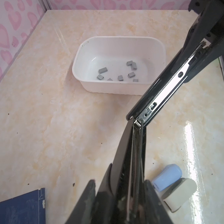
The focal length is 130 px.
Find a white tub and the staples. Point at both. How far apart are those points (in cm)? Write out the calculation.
White tub: at (118, 40), depth ~ 39.3 cm
Staples: at (103, 69), depth ~ 41.3 cm
Difference in the image plane ~ 9.0 cm
Depth difference = 41.3 - 39.3 = 2.0 cm
Straight-line distance = sqrt(difference in the image plane**2 + depth difference**2) = sqrt(9.0**2 + 2.0**2) = 9.2 cm
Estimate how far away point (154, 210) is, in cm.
6.5
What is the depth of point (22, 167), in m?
0.311
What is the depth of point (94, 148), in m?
0.316
